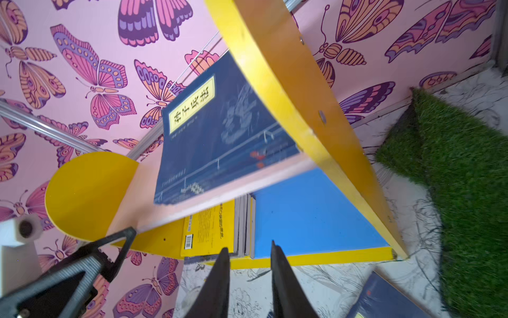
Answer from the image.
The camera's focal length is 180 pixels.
Prompt: How far does the hand need to go straight ahead to be even with the blue board at pixel [307, 216]? Reply in plain English.
Response: 0.229 m forward.

Prompt: How far does the hand need to go straight ahead to be even with the yellow cover at pixel [209, 226]? Reply in plain English.
Response: 0.281 m forward.

Prompt: How far does the hand need to go straight ahead to be even with the yellow title label at pixel [203, 94]? Reply in plain English.
Response: 0.155 m forward.

Prompt: How far does the hand need to go straight ahead to be even with the navy book at pixel [225, 137]? Reply in plain English.
Response: 0.085 m forward.

Prompt: How far laterally do the gripper fingers have to travel to be aligned with the yellow title label at pixel [203, 94]? Reply in plain English.
Response: Should be 0.056 m to the left.

